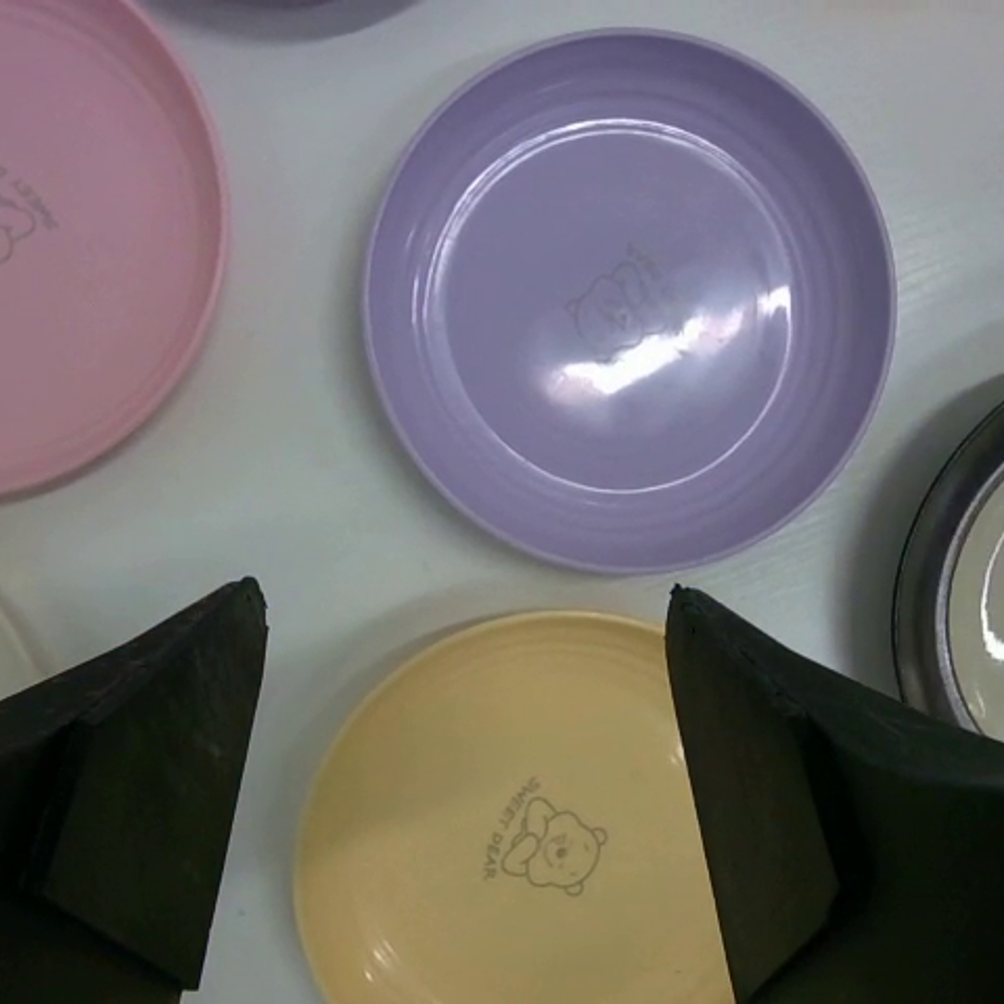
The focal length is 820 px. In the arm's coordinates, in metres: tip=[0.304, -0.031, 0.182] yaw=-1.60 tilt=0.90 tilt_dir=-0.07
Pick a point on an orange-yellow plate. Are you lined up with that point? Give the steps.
Orange-yellow plate: at (503, 852)
Spot straight below the gripper: (469, 561)
Offset right in the picture ≈ 0.012 m
Offset up in the picture ≈ -0.117 m
Picture right, in the arm's axes = (cos(yaw), sin(yaw)) = (cos(-1.60), sin(-1.60)) = (-0.029, -1.000)
Picture up, in the arm's axes = (-sin(yaw), cos(yaw)) = (1.000, -0.029)
Move = offset right × picture right + offset up × picture up = 0.012 × (-0.029, -1.000) + (-0.117) × (1.000, -0.029) = (-0.117, -0.009) m
Target = tip + move = (0.304, -0.031) + (-0.117, -0.009) = (0.187, -0.040) m
Distance to move = √((-0.117)² + (-0.009)²) = 0.117 m
Lined up (within 0.02 m)? 0.117 ≥ 0.02, so no
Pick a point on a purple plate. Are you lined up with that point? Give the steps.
Purple plate: at (632, 272)
Spot straight below the gripper: (469, 561)
Offset right in the picture ≈ 0.066 m
Offset up in the picture ≈ 0.112 m
Picture right, in the arm's axes = (cos(yaw), sin(yaw)) = (cos(-1.60), sin(-1.60)) = (-0.029, -1.000)
Picture up, in the arm's axes = (-sin(yaw), cos(yaw)) = (1.000, -0.029)
Move = offset right × picture right + offset up × picture up = 0.066 × (-0.029, -1.000) + 0.112 × (1.000, -0.029) = (0.110, -0.069) m
Target = tip + move = (0.304, -0.031) + (0.110, -0.069) = (0.414, -0.100) m
Distance to move = √(0.110² + (-0.069)²) = 0.130 m
Lined up (within 0.02 m)? 0.130 ≥ 0.02, so no
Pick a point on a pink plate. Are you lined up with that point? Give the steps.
Pink plate: at (28, 208)
Spot straight below the gripper: (469, 561)
Offset right in the picture ≈ -0.163 m
Offset up in the picture ≈ 0.134 m
Picture right, in the arm's axes = (cos(yaw), sin(yaw)) = (cos(-1.60), sin(-1.60)) = (-0.029, -1.000)
Picture up, in the arm's axes = (-sin(yaw), cos(yaw)) = (1.000, -0.029)
Move = offset right × picture right + offset up × picture up = -0.163 × (-0.029, -1.000) + 0.134 × (1.000, -0.029) = (0.139, 0.159) m
Target = tip + move = (0.304, -0.031) + (0.139, 0.159) = (0.443, 0.128) m
Distance to move = √(0.139² + 0.159²) = 0.211 m
Lined up (within 0.02 m)? 0.211 ≥ 0.02, so no
